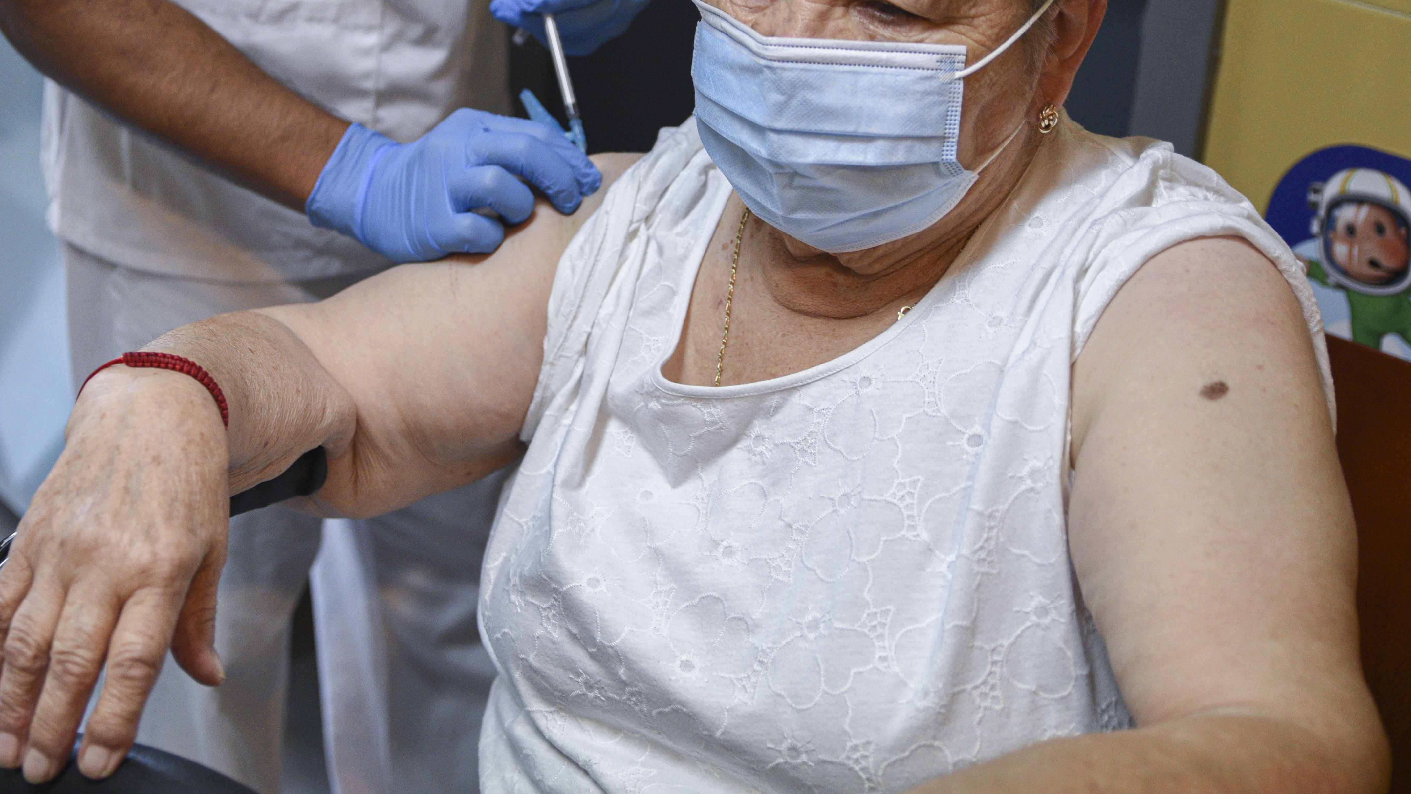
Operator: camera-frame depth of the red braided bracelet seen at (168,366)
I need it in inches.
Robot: 49.2 in
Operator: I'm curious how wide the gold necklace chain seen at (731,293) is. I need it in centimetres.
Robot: 0.2 cm
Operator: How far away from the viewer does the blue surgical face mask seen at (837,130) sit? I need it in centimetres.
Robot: 119.9 cm
